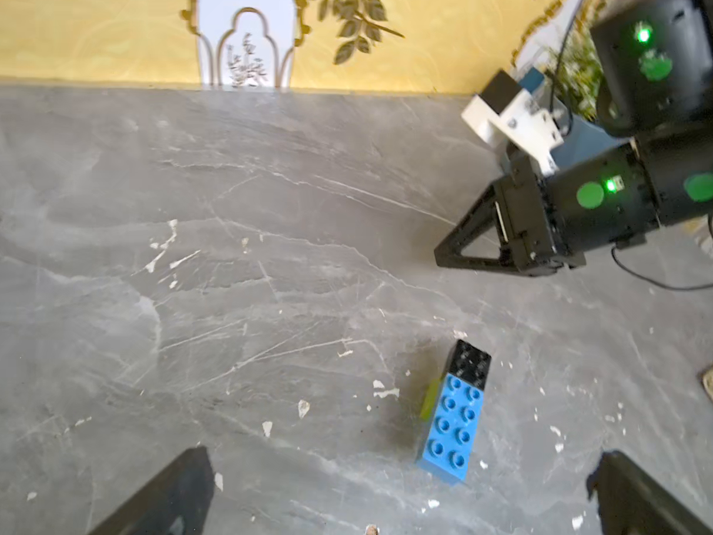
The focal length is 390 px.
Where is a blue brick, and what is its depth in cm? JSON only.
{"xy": [453, 427], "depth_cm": 28.1}
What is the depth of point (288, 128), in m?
0.526
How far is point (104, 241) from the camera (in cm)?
35.6
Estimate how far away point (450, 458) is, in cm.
26.6
